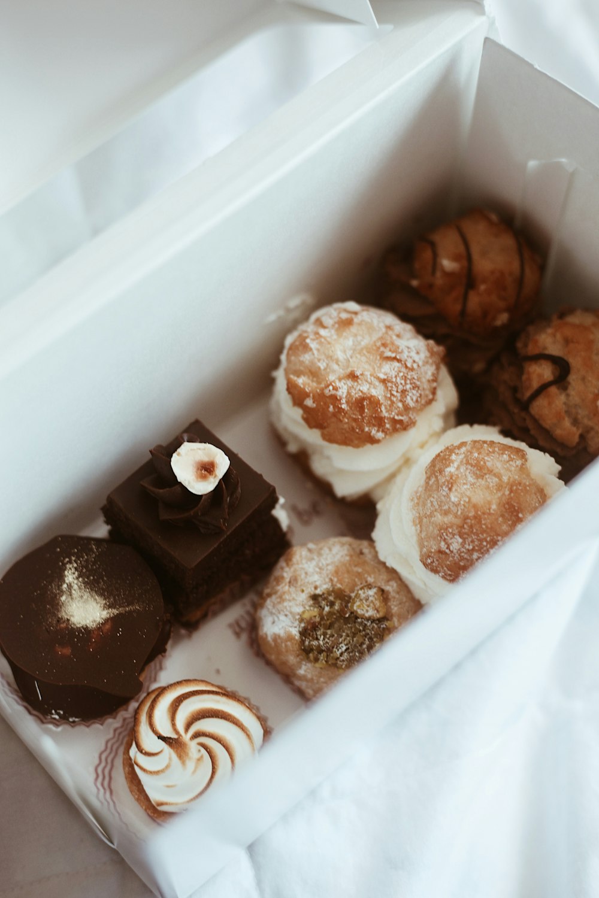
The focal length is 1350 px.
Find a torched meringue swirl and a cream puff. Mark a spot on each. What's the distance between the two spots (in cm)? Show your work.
Torched meringue swirl: pixel (190, 741), depth ≈ 38.5 cm
Cream puff: pixel (359, 396), depth ≈ 40.9 cm
Gap in the image plane ≈ 11.1 cm
Depth gap = 40.9 - 38.5 = 2.4 cm
Straight-line distance = sqrt(gap in the image plane^2 + depth gap^2) = sqrt(11.1^2 + 2.4^2) = 11.4 cm
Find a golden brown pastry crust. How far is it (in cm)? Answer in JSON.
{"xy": [311, 580], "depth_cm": 40.9}
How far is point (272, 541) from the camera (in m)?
0.43
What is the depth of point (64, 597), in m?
0.40
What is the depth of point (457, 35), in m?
0.41
